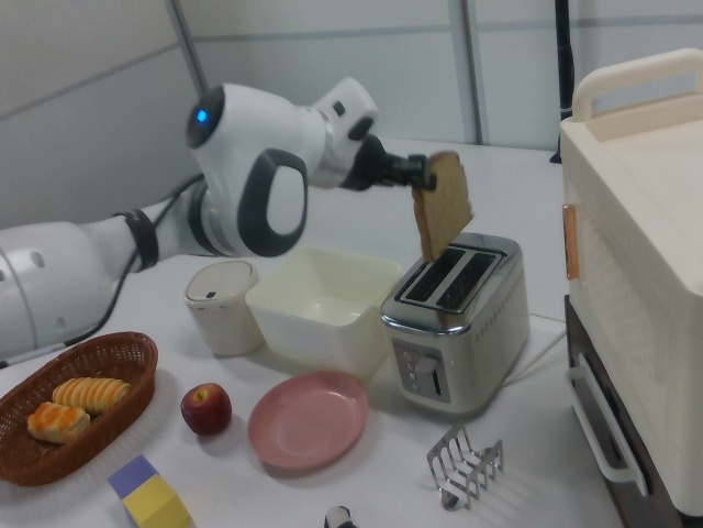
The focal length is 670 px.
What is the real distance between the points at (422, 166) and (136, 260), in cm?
35.3
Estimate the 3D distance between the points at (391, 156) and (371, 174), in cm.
3.8
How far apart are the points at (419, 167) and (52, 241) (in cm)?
43.8
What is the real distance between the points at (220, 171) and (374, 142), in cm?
21.2
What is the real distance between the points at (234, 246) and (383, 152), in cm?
22.8
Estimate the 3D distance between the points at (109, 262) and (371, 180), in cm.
33.9
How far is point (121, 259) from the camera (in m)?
0.68
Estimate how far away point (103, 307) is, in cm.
56.8
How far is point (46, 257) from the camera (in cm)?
52.8
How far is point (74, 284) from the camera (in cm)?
53.7
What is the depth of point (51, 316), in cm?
52.5
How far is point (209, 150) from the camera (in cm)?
66.2
